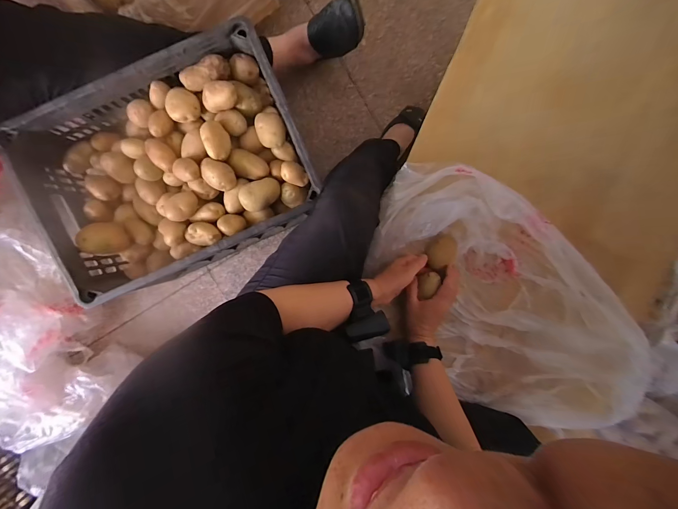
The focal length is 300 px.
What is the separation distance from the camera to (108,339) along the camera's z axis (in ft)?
2.789

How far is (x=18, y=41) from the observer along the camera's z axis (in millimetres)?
459

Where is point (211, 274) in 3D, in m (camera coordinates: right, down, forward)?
(-0.357, 0.057, 0.830)

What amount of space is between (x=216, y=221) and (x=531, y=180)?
760mm

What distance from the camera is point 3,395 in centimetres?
67.8

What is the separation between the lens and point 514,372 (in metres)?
0.568

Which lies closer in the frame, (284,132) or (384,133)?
(284,132)

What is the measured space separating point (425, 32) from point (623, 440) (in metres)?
1.198

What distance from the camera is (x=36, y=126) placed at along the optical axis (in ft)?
1.755

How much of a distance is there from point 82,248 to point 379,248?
0.556 metres

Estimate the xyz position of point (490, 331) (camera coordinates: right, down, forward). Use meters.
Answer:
(0.289, 0.147, 0.571)

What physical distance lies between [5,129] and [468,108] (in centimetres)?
83.7

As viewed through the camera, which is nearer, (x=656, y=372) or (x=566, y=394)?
(x=566, y=394)

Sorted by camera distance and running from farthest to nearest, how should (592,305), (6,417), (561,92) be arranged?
(561,92) > (6,417) > (592,305)

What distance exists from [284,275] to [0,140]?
0.560m

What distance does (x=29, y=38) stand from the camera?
0.464 m

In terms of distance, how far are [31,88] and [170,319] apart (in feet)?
1.862

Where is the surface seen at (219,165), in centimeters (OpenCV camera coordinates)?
(-21.9, -16.3, 54.5)

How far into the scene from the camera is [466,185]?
49.3cm

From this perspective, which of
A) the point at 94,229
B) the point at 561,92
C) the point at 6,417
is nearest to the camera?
the point at 94,229

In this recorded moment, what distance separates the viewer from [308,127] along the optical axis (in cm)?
83.8

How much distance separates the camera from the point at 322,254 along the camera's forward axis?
440 millimetres

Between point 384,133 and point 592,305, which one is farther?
point 384,133
